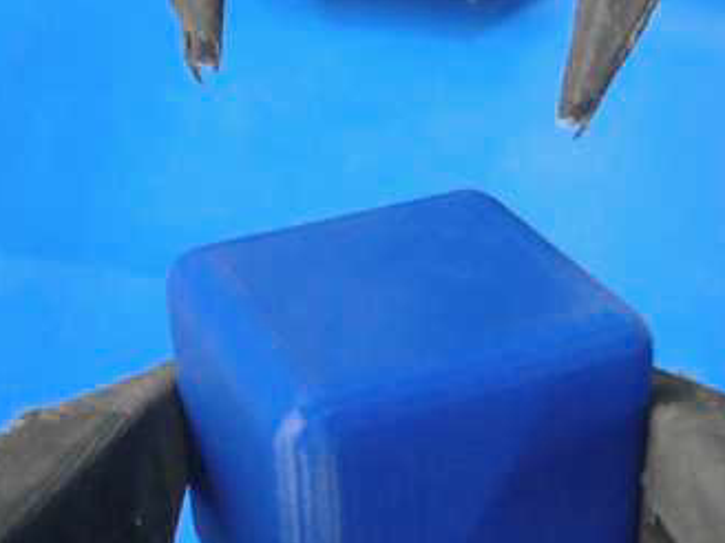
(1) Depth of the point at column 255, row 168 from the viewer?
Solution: 57.0 cm.
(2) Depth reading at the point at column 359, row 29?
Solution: 62.4 cm.
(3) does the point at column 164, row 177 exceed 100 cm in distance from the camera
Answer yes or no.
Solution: No.
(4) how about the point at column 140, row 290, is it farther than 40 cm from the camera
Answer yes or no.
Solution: Yes.
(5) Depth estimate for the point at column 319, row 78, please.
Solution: 60.4 cm.
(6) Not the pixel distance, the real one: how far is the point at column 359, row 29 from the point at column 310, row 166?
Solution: 8.2 cm.
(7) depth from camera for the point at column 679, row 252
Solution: 56.4 cm.
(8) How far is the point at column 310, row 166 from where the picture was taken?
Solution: 57.4 cm.
